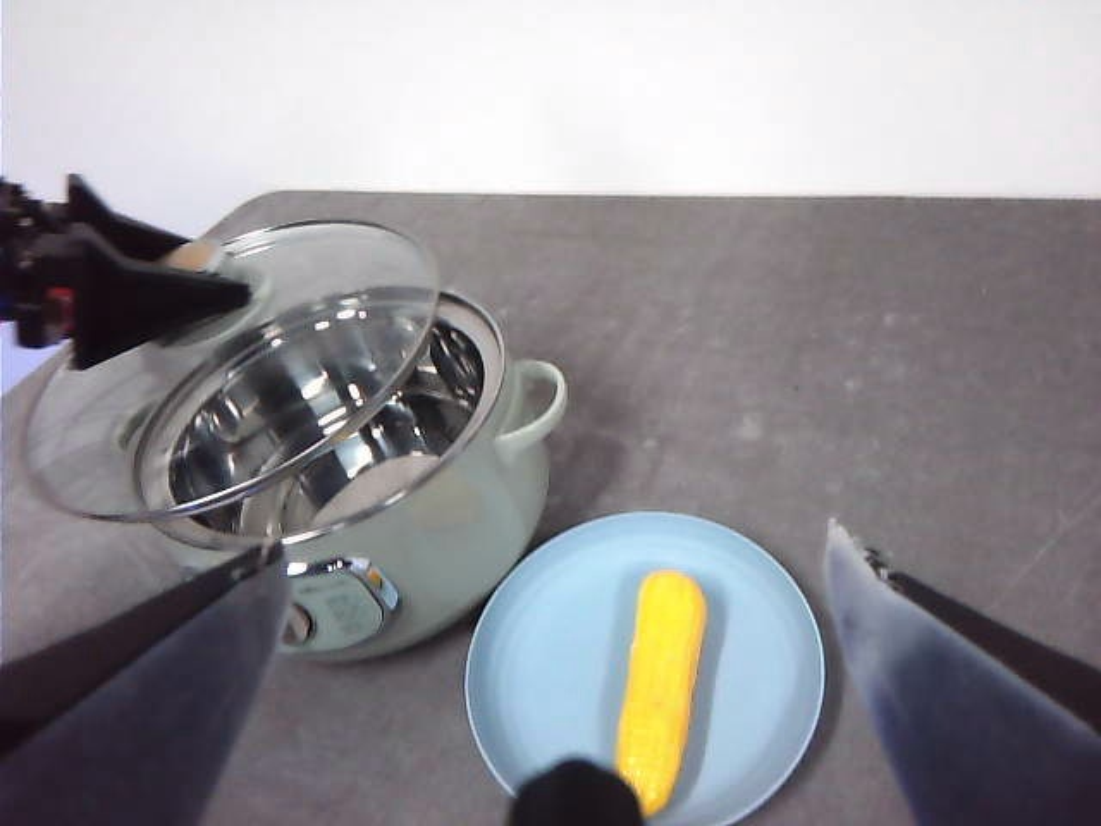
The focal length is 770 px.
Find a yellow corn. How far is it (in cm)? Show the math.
Location: (671, 615)
Edge pixels: (627, 689), (690, 698)
Apparent size = sqrt((690 - 627)**2 + (698 - 689)**2) = 64 px
Real size ~ 3.3 cm
Depth = focal length * real size / apparent size = 770 * 3.3 / 64 = 39.7 cm
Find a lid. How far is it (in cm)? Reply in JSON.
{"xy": [246, 394], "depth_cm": 53.6}
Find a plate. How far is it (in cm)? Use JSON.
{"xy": [556, 627], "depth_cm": 47.9}
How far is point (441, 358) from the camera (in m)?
0.552
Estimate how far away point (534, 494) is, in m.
0.497
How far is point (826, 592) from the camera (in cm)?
46.5
